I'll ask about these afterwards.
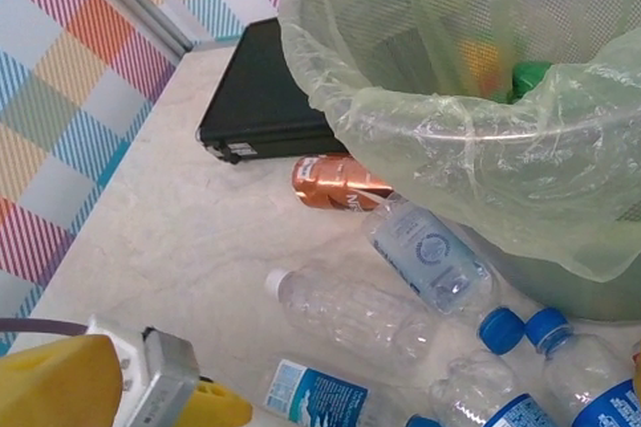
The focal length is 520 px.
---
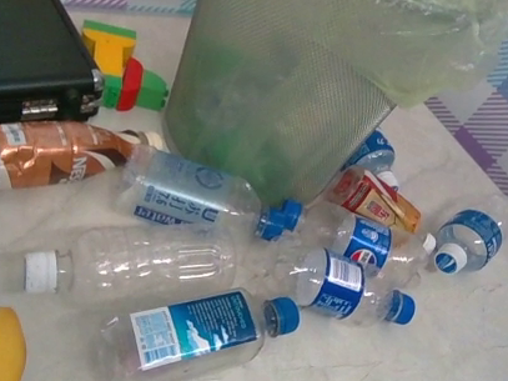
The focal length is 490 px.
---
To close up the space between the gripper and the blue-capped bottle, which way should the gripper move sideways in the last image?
Left.
